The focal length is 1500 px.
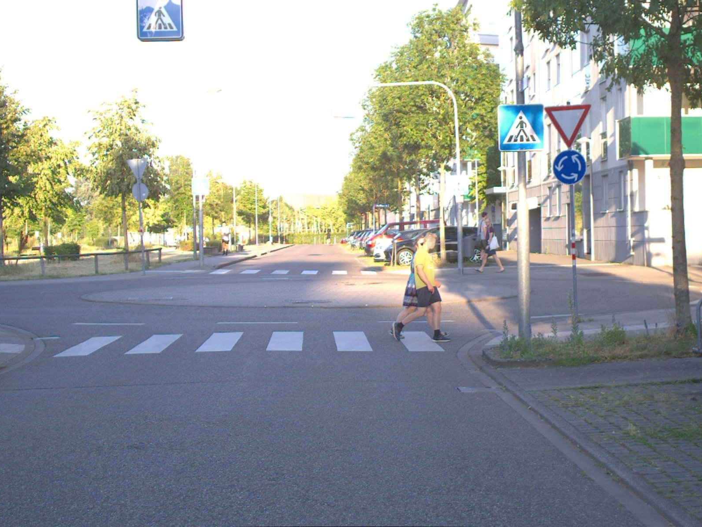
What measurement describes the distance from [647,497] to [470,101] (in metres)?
44.8

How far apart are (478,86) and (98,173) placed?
14.9 metres

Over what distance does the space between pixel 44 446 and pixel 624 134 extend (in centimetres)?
4388

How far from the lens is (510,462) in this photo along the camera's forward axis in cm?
1051

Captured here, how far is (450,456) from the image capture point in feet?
36.0

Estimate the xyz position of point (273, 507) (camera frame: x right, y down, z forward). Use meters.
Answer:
(-0.45, 1.40, 8.70)

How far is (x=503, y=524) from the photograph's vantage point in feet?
26.9

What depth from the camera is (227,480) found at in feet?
31.6

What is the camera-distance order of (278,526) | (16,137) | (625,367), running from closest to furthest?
(278,526)
(625,367)
(16,137)

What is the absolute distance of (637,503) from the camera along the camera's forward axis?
29.4 ft

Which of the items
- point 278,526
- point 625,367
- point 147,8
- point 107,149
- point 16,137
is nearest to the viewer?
point 278,526

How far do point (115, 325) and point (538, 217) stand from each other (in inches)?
2037

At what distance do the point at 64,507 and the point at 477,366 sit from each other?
1067 centimetres

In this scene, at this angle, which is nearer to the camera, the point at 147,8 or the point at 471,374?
the point at 471,374

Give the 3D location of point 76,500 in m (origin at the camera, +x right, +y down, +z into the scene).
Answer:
(-1.64, 1.40, 8.94)

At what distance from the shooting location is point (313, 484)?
956 cm

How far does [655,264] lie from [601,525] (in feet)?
135

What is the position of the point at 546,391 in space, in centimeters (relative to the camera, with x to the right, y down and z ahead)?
(198, 128, 1528)

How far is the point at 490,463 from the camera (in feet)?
34.2

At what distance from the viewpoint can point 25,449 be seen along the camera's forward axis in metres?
11.5

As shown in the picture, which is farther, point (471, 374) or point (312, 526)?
point (471, 374)

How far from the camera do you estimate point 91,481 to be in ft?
31.7

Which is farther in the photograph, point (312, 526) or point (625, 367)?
point (625, 367)
